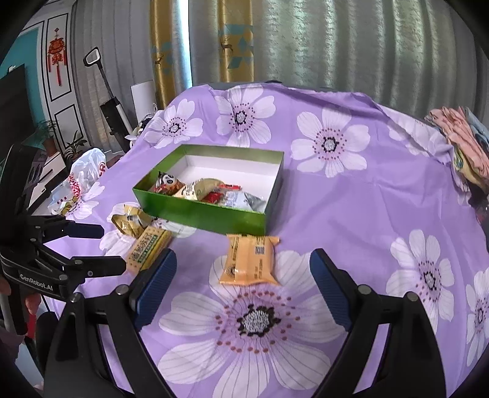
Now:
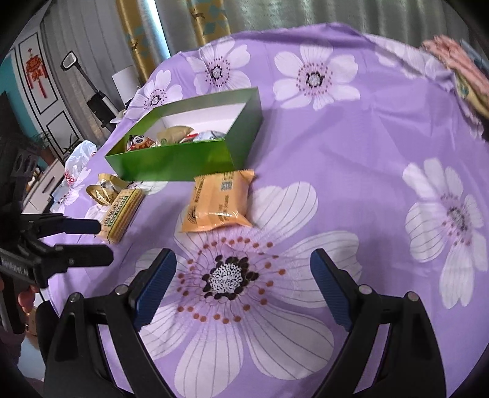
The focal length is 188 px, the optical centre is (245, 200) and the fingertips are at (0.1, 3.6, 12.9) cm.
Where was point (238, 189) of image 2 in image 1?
[268, 254]
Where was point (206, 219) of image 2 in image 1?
[243, 277]
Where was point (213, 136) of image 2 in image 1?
[246, 199]
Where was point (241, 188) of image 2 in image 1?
[270, 253]
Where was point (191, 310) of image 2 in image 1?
[229, 344]
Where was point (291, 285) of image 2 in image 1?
[304, 328]
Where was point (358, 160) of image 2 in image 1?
[357, 233]
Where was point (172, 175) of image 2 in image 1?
[200, 223]
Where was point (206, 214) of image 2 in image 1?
[243, 273]
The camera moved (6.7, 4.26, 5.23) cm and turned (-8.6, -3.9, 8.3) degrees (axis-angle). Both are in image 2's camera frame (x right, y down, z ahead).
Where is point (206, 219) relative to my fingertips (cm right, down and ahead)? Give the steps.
Match in image 1: (243, 277)
Lens distortion: small
Without the rotation = (243, 277) rotated by (8.6, 3.9, -8.3) degrees = (264, 245)
Shift in x = 264 − 206 = 58 px
Pixels from centre = 264 − 245 = 19 px
Depth = (focal length × move right − pixels from centre × move ahead) / shift = (188 × 6.7 − 19 × 5.23) / 58 = (1259.6 − 99.37) / 58 = 1160.23 / 58 = 20.0 cm
Right of the camera ≈ -4.3 cm
Down from the camera ≈ 2.2 cm
Offset = (right, down, depth) − fingertips = (-4.3, 2.2, 20.0) − (0.1, 3.6, 12.9) = (-4.4, -1.4, 7.1) cm
Between the fingers? no
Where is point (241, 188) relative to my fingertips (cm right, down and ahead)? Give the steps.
Match in image 1: (270, 253)
Lens distortion: small
Without the rotation = (270, 253) rotated by (8.6, 3.9, -8.3) degrees = (288, 219)
Shift in x = 288 − 241 = 47 px
Pixels from centre = 288 − 245 = 43 px
Depth = (focal length × move right − pixels from centre × move ahead) / shift = (188 × 6.7 − 43 × 5.23) / 47 = (1259.6 − 224.89) / 47 = 1034.71 / 47 = 22.0 cm
Right of the camera = (x − centre x) × depth / focal length = (241 − 245) × 22.0 / 188 = -0.5 cm
Down from the camera = (y − centre y) × depth / focal length = (188 − 200) × 22.0 / 188 = -1.4 cm
Offset = (right, down, depth) − fingertips = (-0.5, -1.4, 22.0) − (0.1, 3.6, 12.9) = (-0.6, -5.0, 9.1) cm
Between the fingers? no
